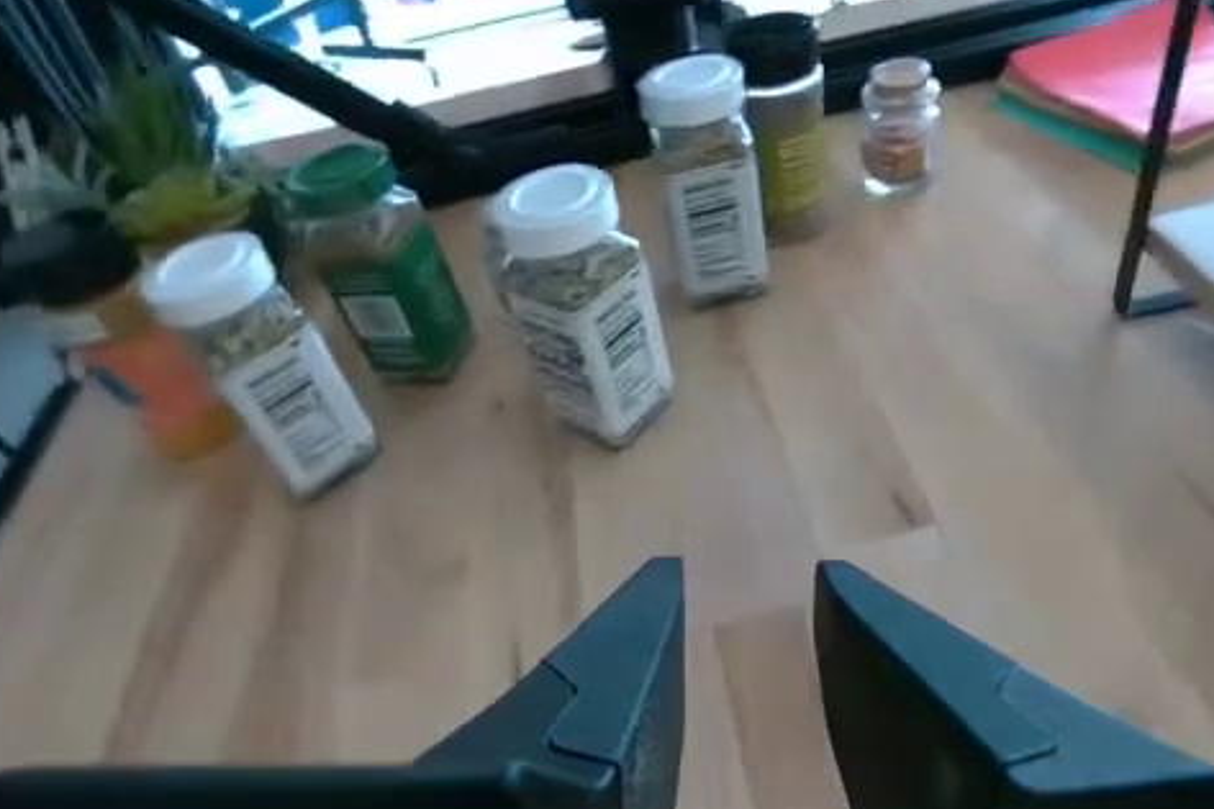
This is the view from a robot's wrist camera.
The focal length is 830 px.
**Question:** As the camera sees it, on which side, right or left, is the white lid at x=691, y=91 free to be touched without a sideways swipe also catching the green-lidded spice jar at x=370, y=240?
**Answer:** right

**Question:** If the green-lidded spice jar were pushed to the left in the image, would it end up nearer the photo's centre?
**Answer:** no

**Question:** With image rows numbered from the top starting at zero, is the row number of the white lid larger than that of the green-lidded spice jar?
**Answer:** no

